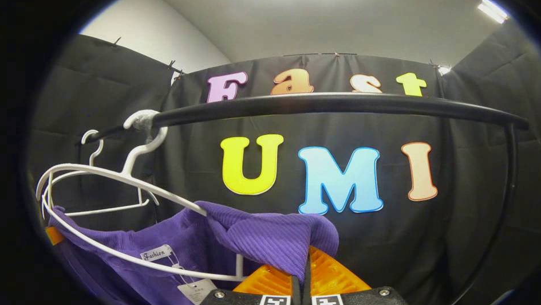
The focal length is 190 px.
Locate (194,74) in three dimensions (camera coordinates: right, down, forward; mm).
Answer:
(-575, -639, 1148)

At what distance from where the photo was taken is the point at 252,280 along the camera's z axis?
83mm

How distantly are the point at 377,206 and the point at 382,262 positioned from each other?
286mm

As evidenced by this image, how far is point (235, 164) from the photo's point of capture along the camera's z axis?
81.4 centimetres

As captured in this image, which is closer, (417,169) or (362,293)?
(362,293)

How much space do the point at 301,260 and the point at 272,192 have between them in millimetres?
633

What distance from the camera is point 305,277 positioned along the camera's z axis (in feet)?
0.270

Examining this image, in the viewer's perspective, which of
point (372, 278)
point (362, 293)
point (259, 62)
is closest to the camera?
point (362, 293)

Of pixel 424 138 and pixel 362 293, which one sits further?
pixel 424 138

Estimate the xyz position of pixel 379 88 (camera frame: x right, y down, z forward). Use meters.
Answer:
(0.547, -0.390, 0.776)

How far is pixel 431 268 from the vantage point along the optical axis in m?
0.453

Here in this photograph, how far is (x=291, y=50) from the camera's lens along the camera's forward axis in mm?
2188

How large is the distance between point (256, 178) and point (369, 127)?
1.820ft

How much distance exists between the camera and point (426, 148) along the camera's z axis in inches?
23.87

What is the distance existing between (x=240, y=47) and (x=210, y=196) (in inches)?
89.05

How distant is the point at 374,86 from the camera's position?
2.586ft

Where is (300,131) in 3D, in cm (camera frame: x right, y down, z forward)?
(12.9, -10.5, 79.5)

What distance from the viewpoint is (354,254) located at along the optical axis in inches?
21.74

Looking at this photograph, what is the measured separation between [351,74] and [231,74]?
71.7 centimetres

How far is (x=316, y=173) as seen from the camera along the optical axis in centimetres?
69.5

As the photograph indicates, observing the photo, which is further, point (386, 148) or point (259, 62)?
point (259, 62)

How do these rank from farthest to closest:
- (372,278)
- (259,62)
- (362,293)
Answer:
(259,62), (372,278), (362,293)

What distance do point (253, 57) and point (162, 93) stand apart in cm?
170.0
